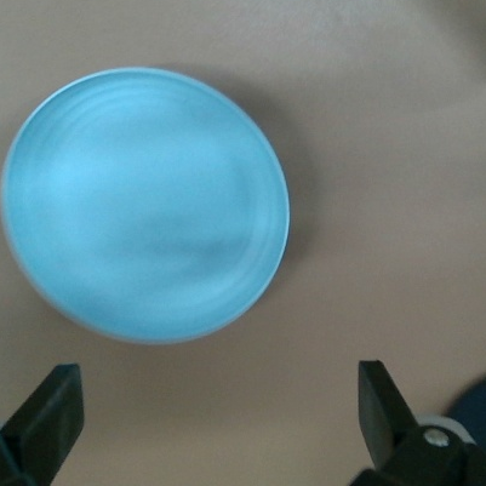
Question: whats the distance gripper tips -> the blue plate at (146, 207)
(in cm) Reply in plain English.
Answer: From the fingertips, the distance to the blue plate comes to 19.4 centimetres.

